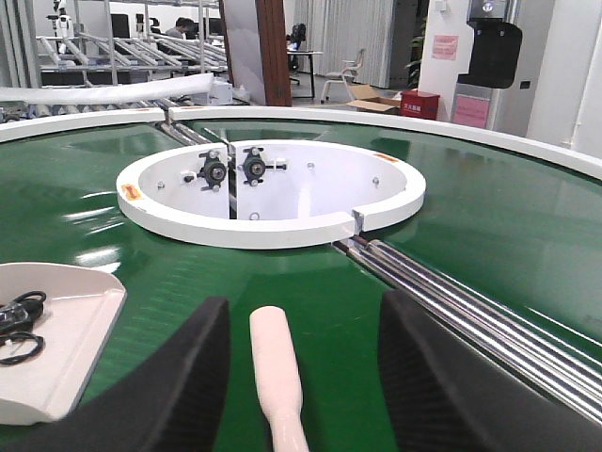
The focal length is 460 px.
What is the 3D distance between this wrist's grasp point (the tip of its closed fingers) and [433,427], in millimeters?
47

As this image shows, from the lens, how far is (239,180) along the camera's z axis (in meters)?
1.231

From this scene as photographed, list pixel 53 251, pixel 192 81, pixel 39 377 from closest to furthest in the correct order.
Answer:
1. pixel 39 377
2. pixel 53 251
3. pixel 192 81

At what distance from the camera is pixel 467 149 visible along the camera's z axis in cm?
141.2

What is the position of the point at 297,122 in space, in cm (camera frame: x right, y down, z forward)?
(-1.6, -32.4, 172.5)

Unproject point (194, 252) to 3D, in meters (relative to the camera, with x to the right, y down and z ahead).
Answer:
(-0.166, 0.066, 0.714)

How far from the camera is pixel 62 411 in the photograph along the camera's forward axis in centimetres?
42.4

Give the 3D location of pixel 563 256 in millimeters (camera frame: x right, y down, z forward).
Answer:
(427, 76, 765)

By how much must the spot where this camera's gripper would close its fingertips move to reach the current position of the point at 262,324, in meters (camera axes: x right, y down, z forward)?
(-0.039, 0.085, 0.348)

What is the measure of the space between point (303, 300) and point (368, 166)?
0.622m

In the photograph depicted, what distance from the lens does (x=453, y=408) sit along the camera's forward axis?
6.9cm

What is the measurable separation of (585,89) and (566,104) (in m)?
0.160

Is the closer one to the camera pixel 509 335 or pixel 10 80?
pixel 509 335

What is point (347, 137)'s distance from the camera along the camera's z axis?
1.523 metres

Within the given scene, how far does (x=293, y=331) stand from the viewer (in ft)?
1.800

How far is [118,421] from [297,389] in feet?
1.121

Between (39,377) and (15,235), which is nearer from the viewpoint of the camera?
(39,377)

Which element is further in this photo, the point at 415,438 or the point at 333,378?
the point at 333,378

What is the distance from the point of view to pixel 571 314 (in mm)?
609

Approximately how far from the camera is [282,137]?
1.480 metres

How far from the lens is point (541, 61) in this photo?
3344mm

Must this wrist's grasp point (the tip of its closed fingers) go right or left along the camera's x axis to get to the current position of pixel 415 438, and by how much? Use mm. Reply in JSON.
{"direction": "right", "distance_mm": 22}

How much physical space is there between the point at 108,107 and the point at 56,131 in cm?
55.8

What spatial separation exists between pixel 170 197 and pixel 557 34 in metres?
3.241

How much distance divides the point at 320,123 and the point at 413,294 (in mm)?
1162

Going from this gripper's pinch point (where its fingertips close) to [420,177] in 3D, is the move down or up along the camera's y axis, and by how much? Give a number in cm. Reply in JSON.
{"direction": "up", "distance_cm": 10.0}

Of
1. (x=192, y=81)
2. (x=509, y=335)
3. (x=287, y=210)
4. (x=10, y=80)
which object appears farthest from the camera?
(x=10, y=80)
